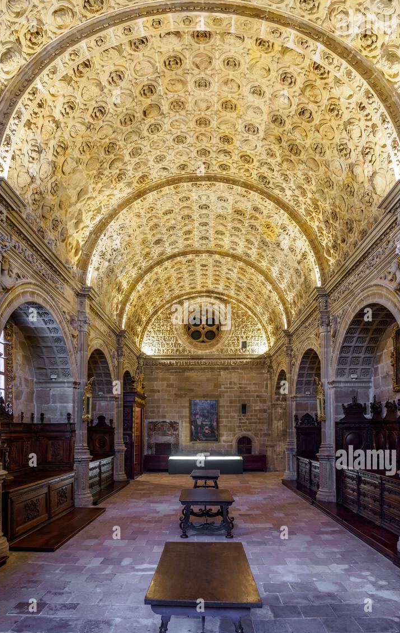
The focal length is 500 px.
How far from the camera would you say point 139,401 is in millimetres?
21083

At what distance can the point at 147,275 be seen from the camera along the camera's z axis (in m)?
21.2

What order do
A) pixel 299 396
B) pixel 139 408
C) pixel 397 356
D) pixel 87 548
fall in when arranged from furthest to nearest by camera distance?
pixel 139 408 → pixel 299 396 → pixel 397 356 → pixel 87 548

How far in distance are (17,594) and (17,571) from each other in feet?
3.31

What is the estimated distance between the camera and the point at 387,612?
214 inches

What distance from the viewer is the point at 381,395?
485 inches

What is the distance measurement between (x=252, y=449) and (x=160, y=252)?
11055mm

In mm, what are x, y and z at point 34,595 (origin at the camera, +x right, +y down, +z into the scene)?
(-2045, 3453, 6002)

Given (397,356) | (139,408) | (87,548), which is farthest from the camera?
(139,408)

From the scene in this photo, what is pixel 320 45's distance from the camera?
8820mm

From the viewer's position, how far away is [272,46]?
9.46 m

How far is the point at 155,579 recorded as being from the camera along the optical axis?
14.4 ft

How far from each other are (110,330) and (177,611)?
46.4 ft

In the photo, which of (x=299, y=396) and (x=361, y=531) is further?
(x=299, y=396)

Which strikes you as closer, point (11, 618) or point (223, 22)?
point (11, 618)

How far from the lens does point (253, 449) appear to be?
24.6 meters

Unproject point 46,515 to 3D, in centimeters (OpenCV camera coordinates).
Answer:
(-315, 409, 1004)

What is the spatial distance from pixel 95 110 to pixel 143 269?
390 inches

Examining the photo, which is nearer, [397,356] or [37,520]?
[37,520]

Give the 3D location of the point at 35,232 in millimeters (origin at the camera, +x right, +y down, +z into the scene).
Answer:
(-3240, -1643, 9900)

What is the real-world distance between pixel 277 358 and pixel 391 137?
573 inches

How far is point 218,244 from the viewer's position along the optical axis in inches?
805

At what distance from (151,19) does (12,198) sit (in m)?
3.96
